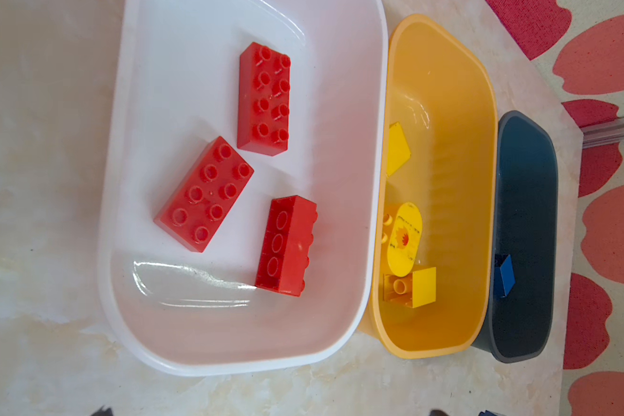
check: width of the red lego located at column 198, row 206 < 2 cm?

No

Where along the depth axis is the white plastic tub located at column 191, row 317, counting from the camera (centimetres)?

21.0

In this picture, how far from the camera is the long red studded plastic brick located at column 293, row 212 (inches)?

8.6

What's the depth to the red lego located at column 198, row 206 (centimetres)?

19.6

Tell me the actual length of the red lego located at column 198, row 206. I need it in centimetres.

6.5

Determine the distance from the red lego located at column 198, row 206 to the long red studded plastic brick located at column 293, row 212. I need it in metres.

0.065

